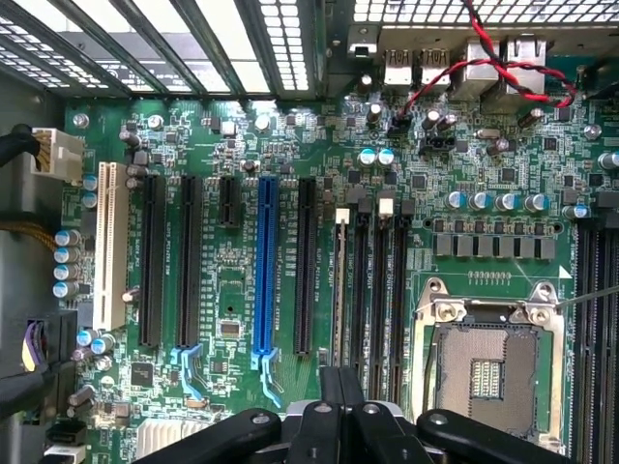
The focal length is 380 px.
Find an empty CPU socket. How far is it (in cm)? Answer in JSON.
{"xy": [488, 363], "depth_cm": 19.7}
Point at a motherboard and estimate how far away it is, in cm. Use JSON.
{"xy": [290, 280], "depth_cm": 20.4}
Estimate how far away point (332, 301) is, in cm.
20.0
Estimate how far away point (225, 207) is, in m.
0.195
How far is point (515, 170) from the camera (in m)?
0.197
